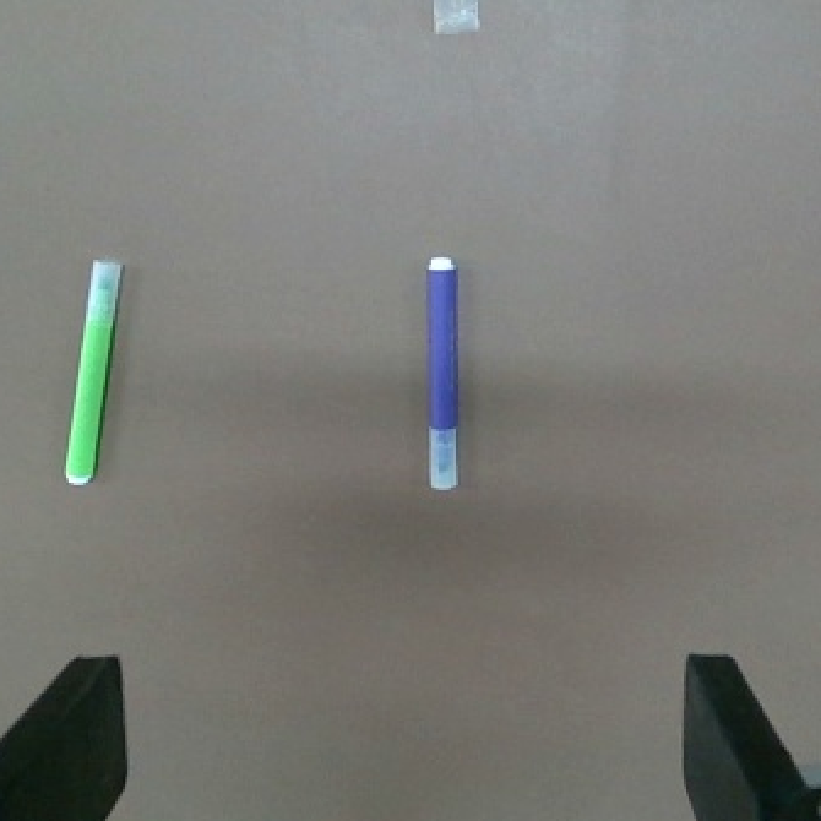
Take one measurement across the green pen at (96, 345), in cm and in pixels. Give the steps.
Physical size ≈ 13.3 cm
Edges: (78, 484), (108, 261)
Size in the image = √((108 - 78)² + (484 - 261)²) = 225 px
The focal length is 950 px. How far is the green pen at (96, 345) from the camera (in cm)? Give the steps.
Distance = focal length · physical size / size in the image = 950 · 13.3 / 225 = 56.2 cm
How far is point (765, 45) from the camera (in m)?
0.513
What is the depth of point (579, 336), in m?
0.539
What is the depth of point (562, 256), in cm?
53.3
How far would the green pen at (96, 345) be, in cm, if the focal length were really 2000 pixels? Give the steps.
Distance = focal length · physical size / size in the image = 2000 · 13.3 / 225 = 118.2 cm
